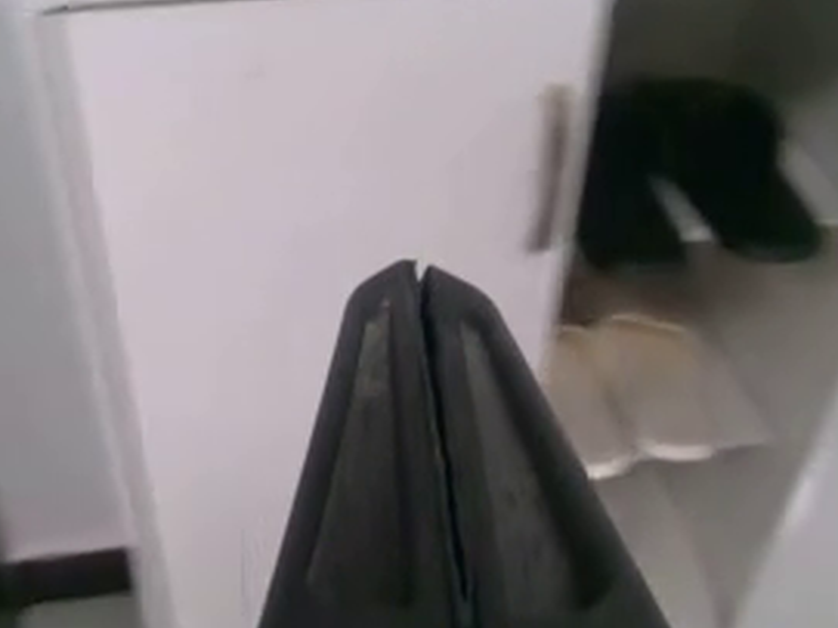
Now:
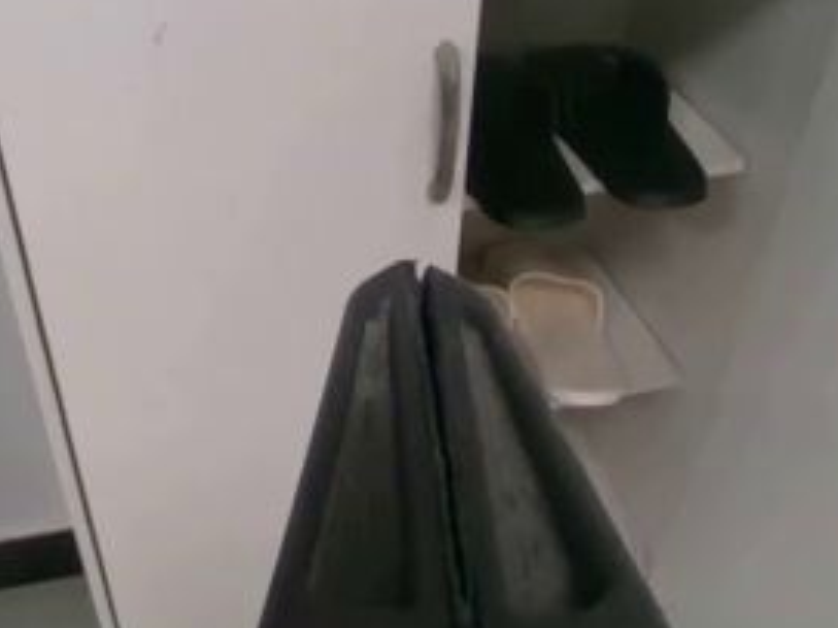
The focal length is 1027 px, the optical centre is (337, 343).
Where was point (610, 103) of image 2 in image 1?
[721, 146]
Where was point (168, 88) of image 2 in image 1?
[261, 124]
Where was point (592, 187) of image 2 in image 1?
[695, 234]
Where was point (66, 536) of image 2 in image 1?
[121, 553]
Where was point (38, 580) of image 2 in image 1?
[93, 594]
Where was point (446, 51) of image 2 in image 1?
[555, 94]
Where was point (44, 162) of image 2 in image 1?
[128, 196]
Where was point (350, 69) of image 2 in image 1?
[454, 110]
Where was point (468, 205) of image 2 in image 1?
[572, 253]
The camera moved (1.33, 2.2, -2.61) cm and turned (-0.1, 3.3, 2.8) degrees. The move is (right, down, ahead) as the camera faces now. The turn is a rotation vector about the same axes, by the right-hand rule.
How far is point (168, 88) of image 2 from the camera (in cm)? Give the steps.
Same point in image 1: (261, 124)
Lens distortion: small
With the camera's turn undone = (261, 124) rotated by (0.1, -3.3, -2.8) degrees = (190, 126)
Disparity in y = 126 - 88 = 38 px
Pixels from centre = 126 - 343 = -217 px
Depth = (focal length * move down - pixels from centre * move ahead) / disparity = (1027 * 2.2 - (-217) * (-2.61)) / 38 = (2259.4 - 566.37) / 38 = 1693.03 / 38 = 44.6 cm
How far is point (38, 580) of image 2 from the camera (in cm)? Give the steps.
Same point in image 1: (93, 594)
Lens distortion: small
With the camera's turn undone = (93, 594) rotated by (0.1, -3.3, -2.8) degrees = (43, 609)
Disparity in y = 609 - 580 = 29 px
Pixels from centre = 609 - 343 = 266 px
Depth = (focal length * move down - pixels from centre * move ahead) / disparity = (1027 * 2.2 - 266 * (-2.61)) / 29 = (2259.4 - (-694.26)) / 29 = 2953.66 / 29 = 101.9 cm
